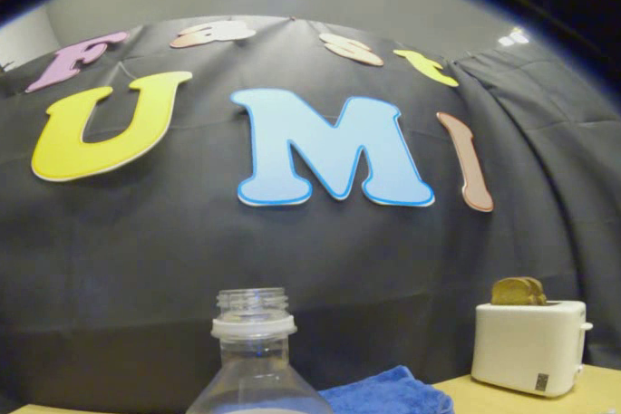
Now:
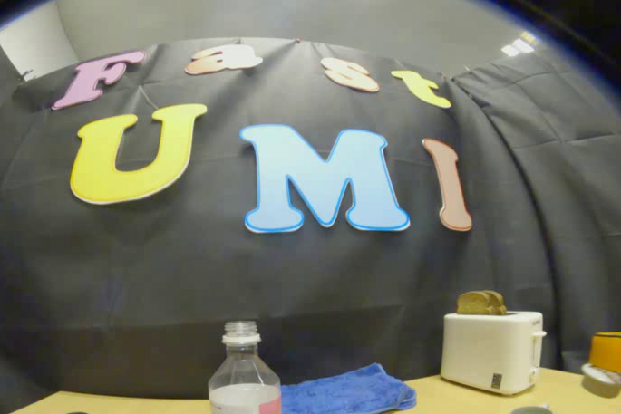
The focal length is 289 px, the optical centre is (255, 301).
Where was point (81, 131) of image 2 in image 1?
[50, 108]
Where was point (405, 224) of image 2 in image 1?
[430, 199]
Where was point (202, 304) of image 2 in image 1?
[188, 297]
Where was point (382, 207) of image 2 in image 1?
[402, 179]
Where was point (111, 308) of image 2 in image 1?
[74, 306]
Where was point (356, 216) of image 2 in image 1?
[374, 188]
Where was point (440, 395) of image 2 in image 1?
[478, 401]
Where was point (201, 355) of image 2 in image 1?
[191, 361]
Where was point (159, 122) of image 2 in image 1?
[136, 91]
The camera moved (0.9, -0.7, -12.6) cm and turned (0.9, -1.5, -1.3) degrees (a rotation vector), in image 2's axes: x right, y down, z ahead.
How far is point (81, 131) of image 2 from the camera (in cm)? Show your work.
Same point in image 1: (50, 108)
Lens distortion: too large to triangulate
Depth ~ 55.6 cm
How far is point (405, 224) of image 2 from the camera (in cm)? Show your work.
Same point in image 1: (430, 199)
Lens distortion: too large to triangulate
Depth ~ 58.5 cm
